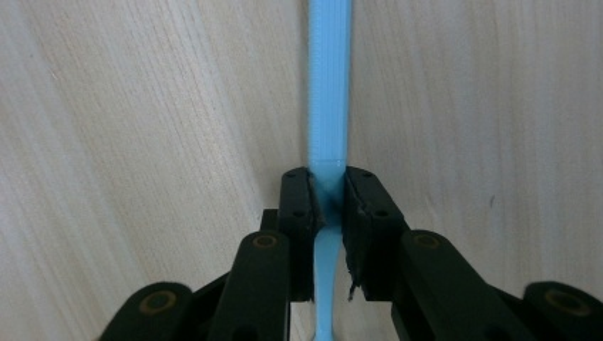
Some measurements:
The distance between the camera and the blue stick at 329,107 comes out to 9 cm.
In camera coordinates, point 212,108 has a depth of 10 cm.
The segment joining point 541,57 and the blue stick at 329,107 has a length of 8 cm.
The photo places point 545,166 at a depth of 11 cm.
Between point 383,144 and point 86,192, the distance is 11 cm.
